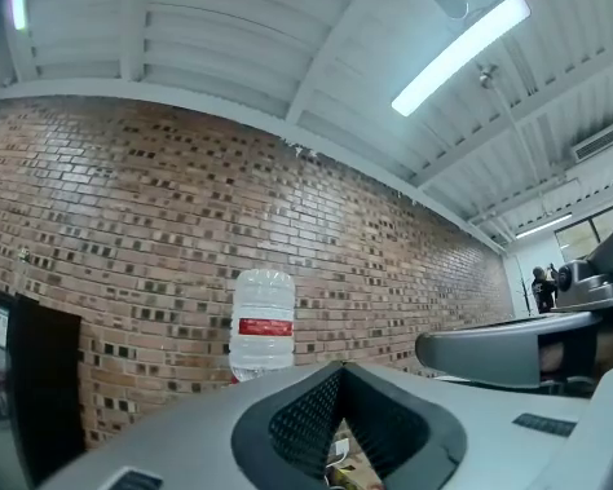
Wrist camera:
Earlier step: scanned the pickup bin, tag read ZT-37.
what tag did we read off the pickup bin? The pickup bin's tag read ZT-37.
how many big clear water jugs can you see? Just one
Which of the spot at (x=237, y=157) or the spot at (x=492, y=260) is the shorter distance from the camera? In this photo, of the spot at (x=237, y=157) and the spot at (x=492, y=260), the one closer to the camera is the spot at (x=237, y=157).
Camera-to-bottle at (x=264, y=321) range? Seen from the camera, the bottle at (x=264, y=321) lies at a depth of 2.2 feet.
What's the range from the camera to the spot at (x=395, y=126)? In camera coordinates, the spot at (x=395, y=126) has a depth of 5.6 feet.
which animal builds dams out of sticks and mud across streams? The beaver
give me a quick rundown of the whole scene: It's an indoor space with a long brick wall under a white ribbed ceiling with strip lights. A large clear plastic bottle with a red label stands in front of the wall, with a dark cabinet-like object at the left edge. Grey and black gripper parts fill the bottom of the view, and someone in dark clothes is in the background on the right.
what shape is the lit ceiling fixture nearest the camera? It's a long, narrow bar.
